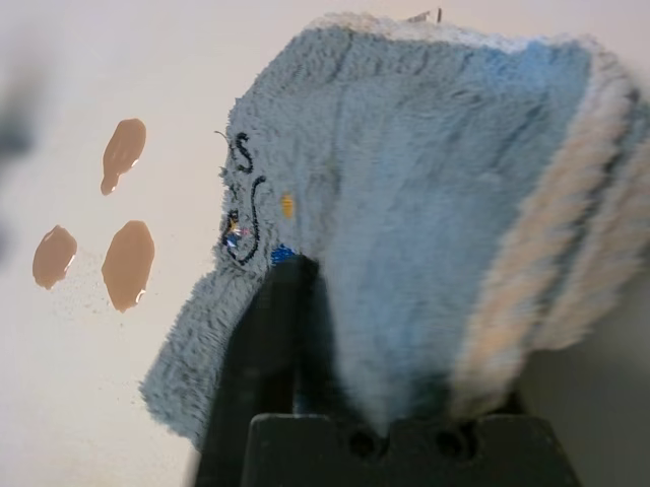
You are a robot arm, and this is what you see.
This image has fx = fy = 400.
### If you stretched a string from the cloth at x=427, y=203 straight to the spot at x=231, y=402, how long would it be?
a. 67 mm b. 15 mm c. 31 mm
a. 67 mm

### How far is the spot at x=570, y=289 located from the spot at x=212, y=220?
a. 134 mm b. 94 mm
a. 134 mm

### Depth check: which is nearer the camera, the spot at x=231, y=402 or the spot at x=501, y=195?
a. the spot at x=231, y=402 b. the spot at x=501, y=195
a. the spot at x=231, y=402

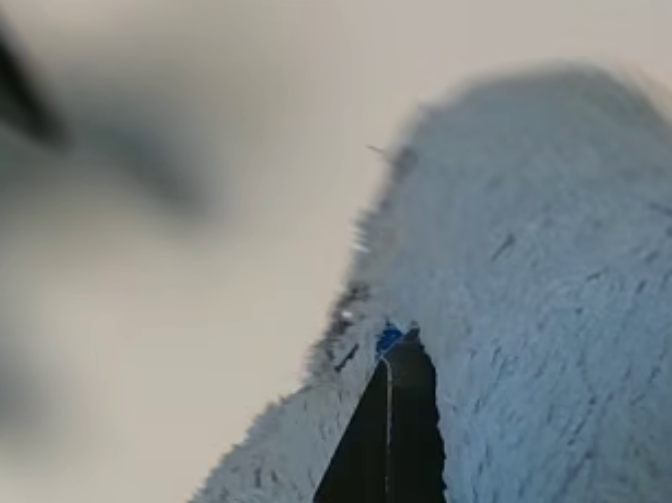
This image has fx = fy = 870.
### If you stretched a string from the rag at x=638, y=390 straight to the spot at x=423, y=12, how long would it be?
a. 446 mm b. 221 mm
b. 221 mm

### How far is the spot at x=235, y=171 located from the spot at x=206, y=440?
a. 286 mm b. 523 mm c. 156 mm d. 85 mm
d. 85 mm

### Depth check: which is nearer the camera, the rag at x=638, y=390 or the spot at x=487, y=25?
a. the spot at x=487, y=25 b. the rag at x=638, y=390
b. the rag at x=638, y=390

